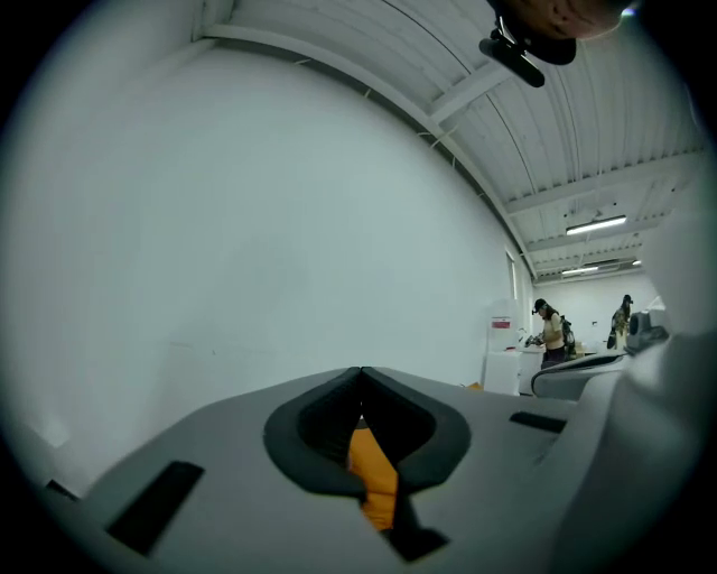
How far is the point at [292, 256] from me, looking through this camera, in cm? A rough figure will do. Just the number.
54
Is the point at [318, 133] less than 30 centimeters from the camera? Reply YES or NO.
NO
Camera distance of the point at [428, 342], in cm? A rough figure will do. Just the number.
82
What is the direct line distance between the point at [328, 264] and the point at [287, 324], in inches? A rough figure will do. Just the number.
10
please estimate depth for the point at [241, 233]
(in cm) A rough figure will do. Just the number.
46
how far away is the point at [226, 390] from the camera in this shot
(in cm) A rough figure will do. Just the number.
37
